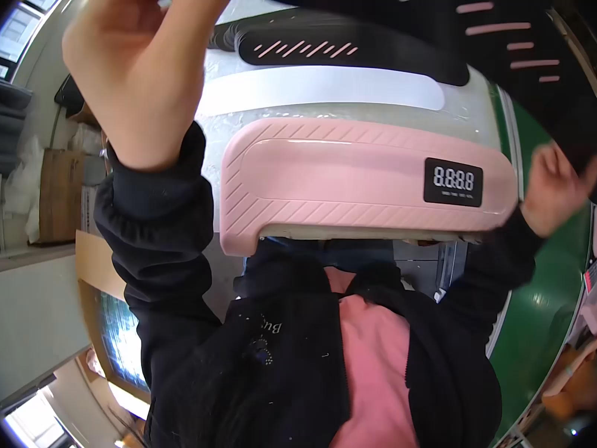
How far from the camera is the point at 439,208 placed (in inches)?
10.50

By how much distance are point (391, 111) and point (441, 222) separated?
183 mm

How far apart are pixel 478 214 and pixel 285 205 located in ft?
0.933

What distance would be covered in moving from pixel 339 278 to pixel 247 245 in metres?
0.210

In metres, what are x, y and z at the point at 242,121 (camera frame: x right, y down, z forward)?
(-0.084, -0.154, 0.314)

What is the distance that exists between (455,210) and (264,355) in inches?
11.86

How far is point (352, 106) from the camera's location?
12.18 inches

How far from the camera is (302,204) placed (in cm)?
27.5

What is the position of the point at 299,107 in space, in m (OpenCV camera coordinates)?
(0.002, -0.172, 0.310)

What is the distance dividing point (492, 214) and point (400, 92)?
24.4 cm

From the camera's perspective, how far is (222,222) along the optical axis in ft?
0.944

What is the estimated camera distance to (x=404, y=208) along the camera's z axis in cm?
26.9

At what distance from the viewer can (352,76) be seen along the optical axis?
29.9 cm

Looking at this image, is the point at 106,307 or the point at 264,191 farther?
the point at 106,307

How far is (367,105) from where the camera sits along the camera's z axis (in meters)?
0.307

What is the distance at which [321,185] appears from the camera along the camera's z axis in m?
0.270

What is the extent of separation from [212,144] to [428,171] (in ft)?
1.027

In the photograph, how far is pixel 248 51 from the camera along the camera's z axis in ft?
0.943

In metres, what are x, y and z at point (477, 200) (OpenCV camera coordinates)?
(0.263, -0.033, 0.262)
